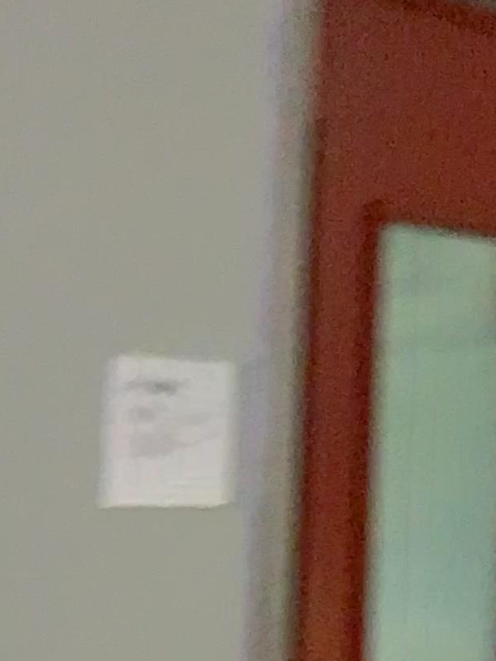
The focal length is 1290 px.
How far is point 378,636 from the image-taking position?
2.18 meters

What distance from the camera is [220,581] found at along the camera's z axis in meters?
1.87

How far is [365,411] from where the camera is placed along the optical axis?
215 cm

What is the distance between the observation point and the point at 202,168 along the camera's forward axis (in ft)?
6.20

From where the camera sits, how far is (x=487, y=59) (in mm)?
2404

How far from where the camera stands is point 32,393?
5.57ft

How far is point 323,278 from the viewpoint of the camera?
2.10m

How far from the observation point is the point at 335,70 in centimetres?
215

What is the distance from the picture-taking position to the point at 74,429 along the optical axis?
1736mm

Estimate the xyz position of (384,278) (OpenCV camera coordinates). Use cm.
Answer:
(29, -11, 281)
